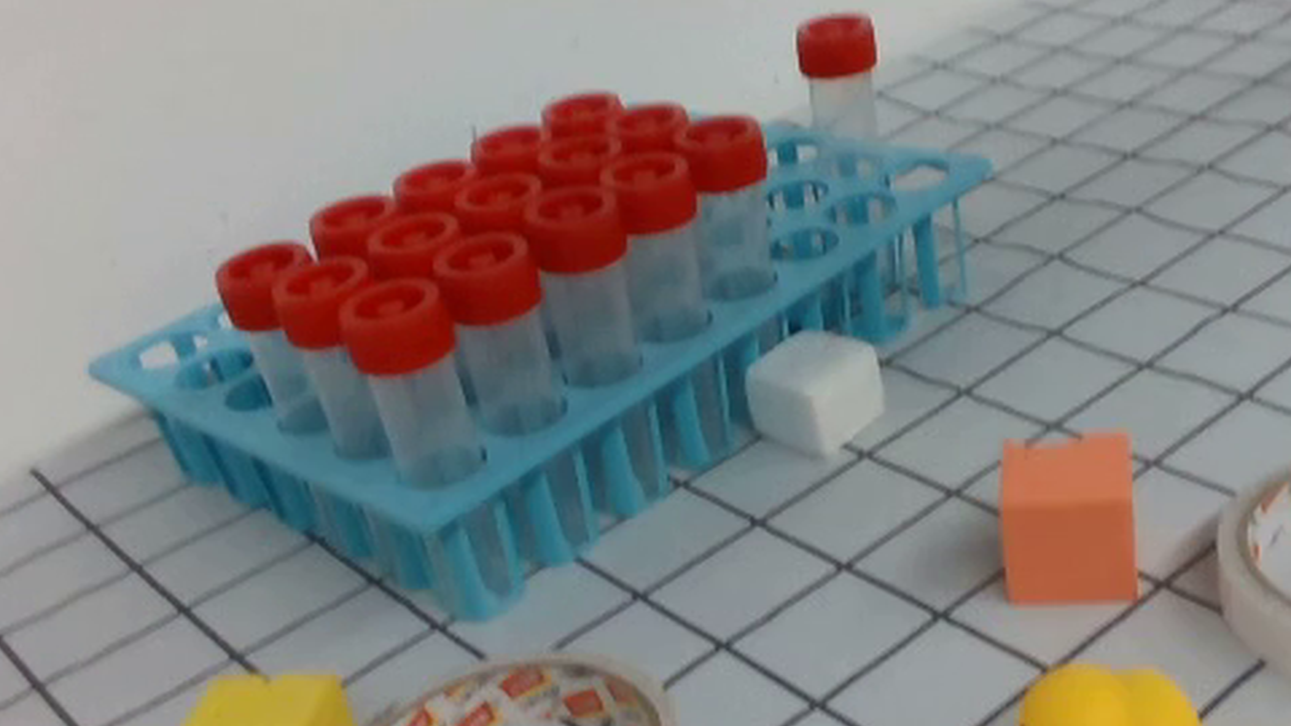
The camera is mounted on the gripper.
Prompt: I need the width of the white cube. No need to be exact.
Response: 5 centimetres

